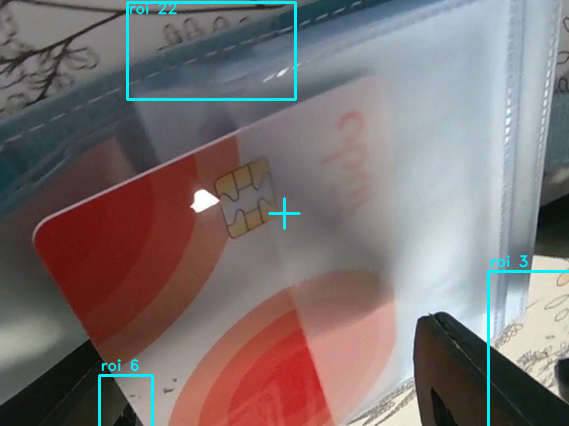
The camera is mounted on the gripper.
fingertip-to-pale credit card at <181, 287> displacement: Left: 1.6 cm, then up: 2.5 cm, then back: 1.6 cm
